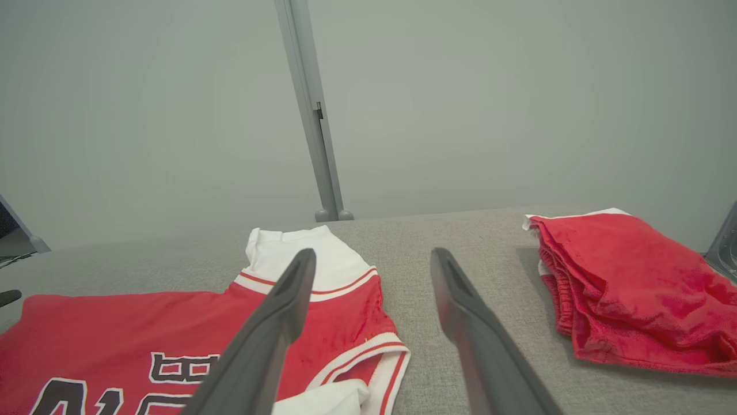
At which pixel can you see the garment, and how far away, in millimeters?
(115, 316), 285 millimeters

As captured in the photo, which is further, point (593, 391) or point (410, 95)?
point (410, 95)

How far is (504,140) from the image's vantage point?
622mm

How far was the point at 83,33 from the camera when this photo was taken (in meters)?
0.590

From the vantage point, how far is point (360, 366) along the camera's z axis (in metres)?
0.208

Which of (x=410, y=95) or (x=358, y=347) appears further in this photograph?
(x=410, y=95)

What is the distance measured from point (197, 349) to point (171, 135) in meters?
0.655

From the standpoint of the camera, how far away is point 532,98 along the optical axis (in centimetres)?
57.4

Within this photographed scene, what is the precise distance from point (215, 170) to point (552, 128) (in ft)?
2.638

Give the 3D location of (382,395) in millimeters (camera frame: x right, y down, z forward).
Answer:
(12, 113, 191)

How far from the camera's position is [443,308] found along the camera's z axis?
87mm

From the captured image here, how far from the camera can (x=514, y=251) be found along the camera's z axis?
31.7 cm

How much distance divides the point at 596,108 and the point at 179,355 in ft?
2.624

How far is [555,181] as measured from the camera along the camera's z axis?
656mm

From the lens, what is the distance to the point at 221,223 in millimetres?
816

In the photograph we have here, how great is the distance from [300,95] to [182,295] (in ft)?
1.631

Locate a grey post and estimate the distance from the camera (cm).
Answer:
(311, 115), 65.1 cm

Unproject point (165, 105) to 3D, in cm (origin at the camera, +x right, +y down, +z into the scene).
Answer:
(-46.6, -28.7, 66.0)

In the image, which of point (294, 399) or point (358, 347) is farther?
point (358, 347)
